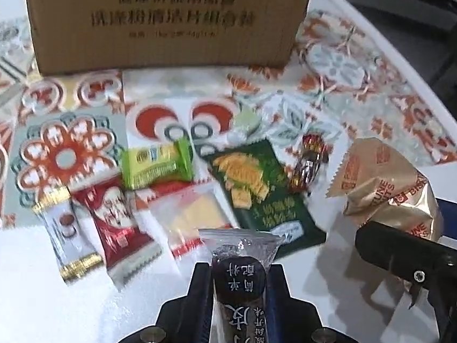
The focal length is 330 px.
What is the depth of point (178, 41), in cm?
25.6
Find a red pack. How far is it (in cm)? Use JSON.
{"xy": [116, 223], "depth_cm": 17.1}
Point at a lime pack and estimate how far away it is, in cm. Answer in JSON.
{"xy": [156, 164], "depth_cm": 20.6}
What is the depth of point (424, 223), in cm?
12.8
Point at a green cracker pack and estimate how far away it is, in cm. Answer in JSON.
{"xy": [264, 196], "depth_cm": 20.9}
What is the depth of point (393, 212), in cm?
13.3
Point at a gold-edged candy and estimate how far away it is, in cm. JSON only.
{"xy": [65, 234], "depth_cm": 17.0}
